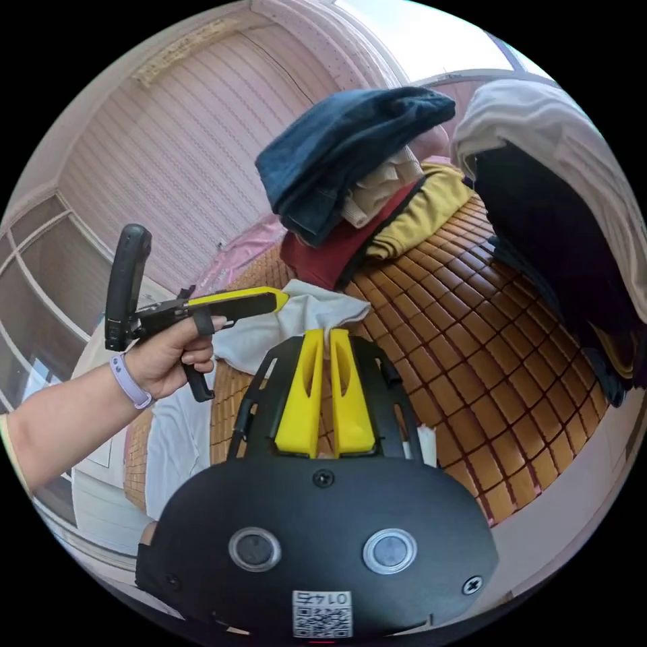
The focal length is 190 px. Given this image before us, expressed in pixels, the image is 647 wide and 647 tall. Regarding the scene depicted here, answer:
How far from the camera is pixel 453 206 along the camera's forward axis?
0.296 m

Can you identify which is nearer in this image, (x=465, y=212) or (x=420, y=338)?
(x=420, y=338)

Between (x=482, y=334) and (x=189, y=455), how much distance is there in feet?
1.976

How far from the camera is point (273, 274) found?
0.601 m

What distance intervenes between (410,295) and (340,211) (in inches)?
6.75

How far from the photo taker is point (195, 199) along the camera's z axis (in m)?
1.286

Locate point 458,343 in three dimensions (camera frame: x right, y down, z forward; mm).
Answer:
(164, 15, 197)

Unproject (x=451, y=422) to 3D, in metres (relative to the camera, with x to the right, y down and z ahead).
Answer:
(0.134, 0.097, 0.158)

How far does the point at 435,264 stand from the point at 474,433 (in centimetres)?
25.6

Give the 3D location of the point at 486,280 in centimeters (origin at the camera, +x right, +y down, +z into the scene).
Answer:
(23.7, -7.4, 20.8)

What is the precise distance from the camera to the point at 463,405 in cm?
16.0

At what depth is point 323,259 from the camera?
12.85 inches

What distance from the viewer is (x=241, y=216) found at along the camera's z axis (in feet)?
5.253

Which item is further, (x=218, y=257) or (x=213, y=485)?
(x=218, y=257)

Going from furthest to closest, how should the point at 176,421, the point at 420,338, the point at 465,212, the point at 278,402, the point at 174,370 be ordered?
the point at 176,421, the point at 465,212, the point at 420,338, the point at 174,370, the point at 278,402

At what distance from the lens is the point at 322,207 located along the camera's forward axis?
0.251 metres

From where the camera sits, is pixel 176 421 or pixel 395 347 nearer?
pixel 395 347

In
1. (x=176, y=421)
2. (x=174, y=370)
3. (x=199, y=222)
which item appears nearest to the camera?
(x=174, y=370)

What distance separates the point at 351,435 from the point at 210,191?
2107 mm

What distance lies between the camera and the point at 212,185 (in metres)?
1.238

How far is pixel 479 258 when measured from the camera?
229 mm

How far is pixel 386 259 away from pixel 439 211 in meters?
0.168

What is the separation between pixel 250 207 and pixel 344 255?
182.2 centimetres
